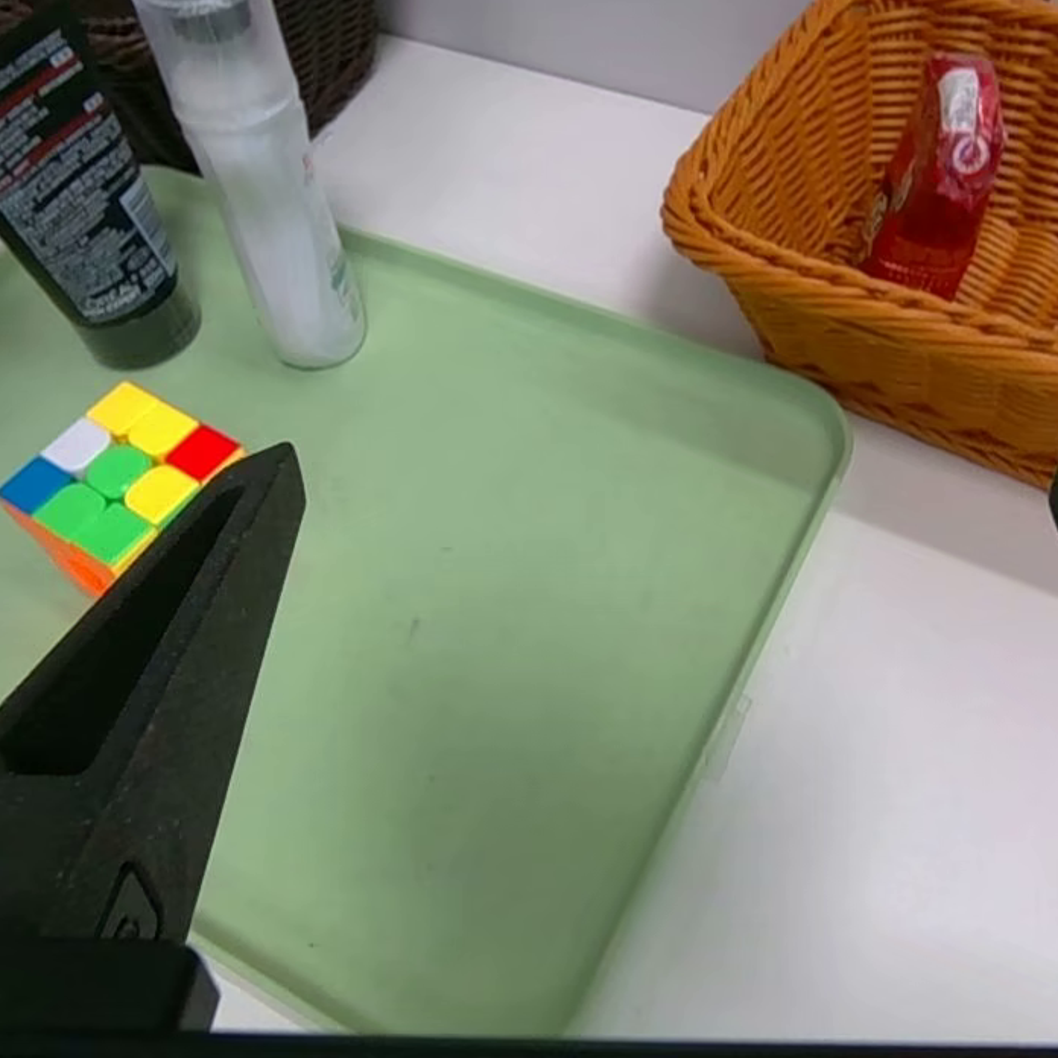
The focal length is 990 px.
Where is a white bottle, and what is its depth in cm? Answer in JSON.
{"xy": [205, 37], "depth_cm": 28.9}
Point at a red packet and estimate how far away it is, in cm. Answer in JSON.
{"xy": [928, 209], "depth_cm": 33.3}
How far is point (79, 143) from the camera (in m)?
0.354
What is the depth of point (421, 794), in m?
0.303
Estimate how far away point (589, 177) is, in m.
0.484
